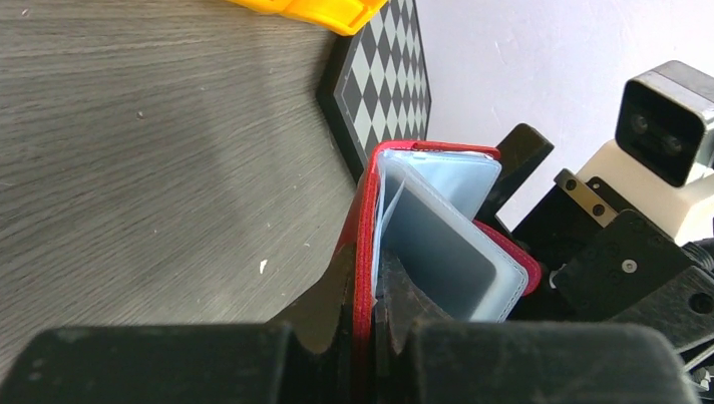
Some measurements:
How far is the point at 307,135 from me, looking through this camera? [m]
The camera is 0.344 m from the point at 307,135.

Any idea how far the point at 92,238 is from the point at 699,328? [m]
Estimated: 0.226 m.

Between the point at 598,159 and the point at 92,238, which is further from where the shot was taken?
That would be the point at 598,159.

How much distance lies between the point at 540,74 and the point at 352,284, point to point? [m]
0.678 m or so.

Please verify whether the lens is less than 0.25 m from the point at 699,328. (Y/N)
Y.

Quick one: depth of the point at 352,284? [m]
0.104 m from the camera.

